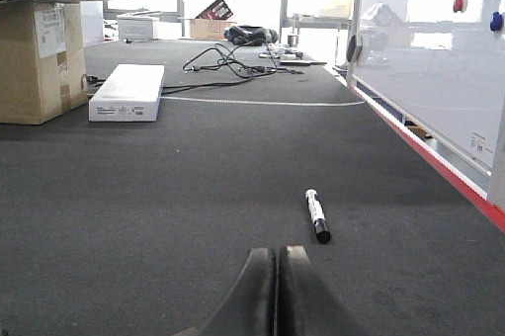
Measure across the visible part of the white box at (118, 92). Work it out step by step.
Physical span ≈ 13.8 cm
Endpoints: (97, 92), (159, 92)
Apparent span = 159 - 97 = 62 px
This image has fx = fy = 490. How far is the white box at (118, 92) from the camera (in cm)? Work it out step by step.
Depth = focal length · physical span / apparent span = 490 · 13.8 / 62 = 109.1 cm
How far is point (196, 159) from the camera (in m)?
0.85
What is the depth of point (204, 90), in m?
1.50
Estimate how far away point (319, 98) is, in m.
1.45
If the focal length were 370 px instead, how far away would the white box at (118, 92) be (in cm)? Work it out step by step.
Depth = focal length · physical span / apparent span = 370 · 13.8 / 62 = 82.4 cm
